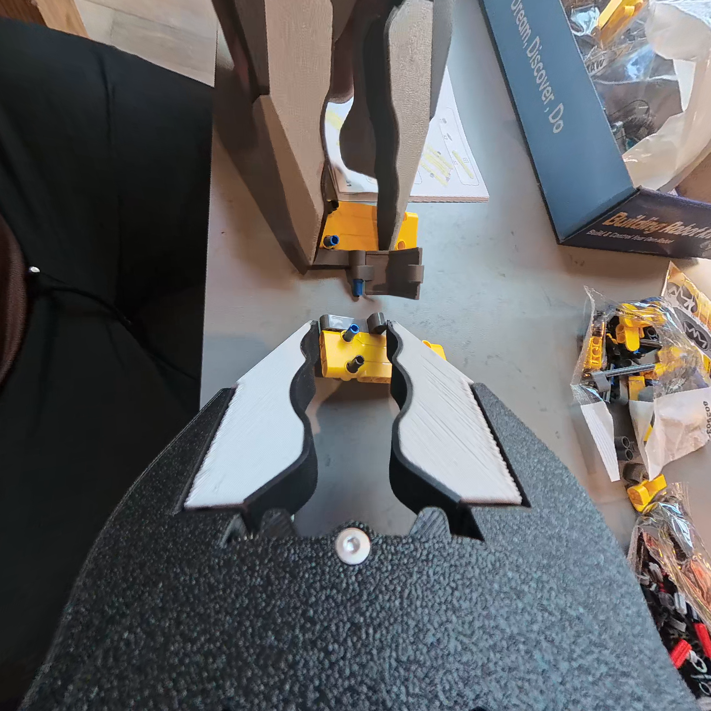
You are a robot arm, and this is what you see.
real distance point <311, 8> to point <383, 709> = 6.9 in
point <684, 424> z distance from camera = 7.6 in
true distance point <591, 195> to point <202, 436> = 11.4 in
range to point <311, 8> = 4.0 in
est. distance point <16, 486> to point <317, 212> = 8.9 in
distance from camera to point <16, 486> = 6.6 in
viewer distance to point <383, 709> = 1.4 in
